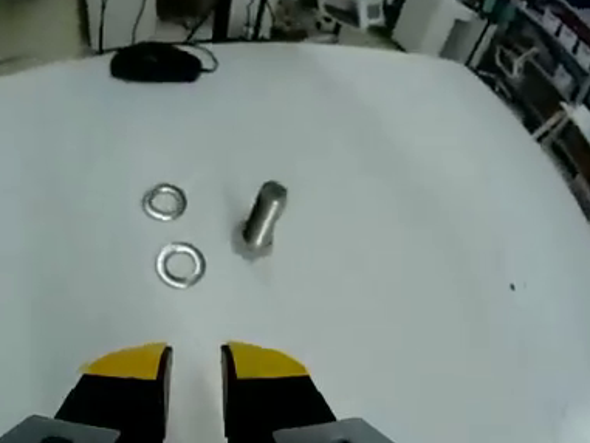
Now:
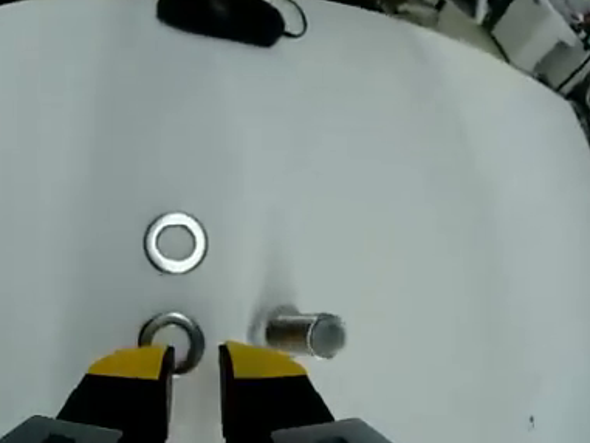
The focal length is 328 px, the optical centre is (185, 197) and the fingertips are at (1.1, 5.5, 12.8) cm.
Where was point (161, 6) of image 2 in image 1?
[114, 68]
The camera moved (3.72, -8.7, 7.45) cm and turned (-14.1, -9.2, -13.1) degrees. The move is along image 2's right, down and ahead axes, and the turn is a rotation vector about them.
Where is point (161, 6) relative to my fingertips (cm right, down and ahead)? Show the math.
Match in image 1: (114, 68)
Lens distortion: too large to triangulate
Estimated depth: about 25.7 cm
Right of the camera: about -2.1 cm
Down from the camera: about -17.1 cm
Offset = (right, down, depth) - fingertips = (-2.1, -17.1, 25.7) - (1.1, 5.5, 12.8) = (-3.2, -22.6, 12.9) cm
Is that point where the fingertips would close? no
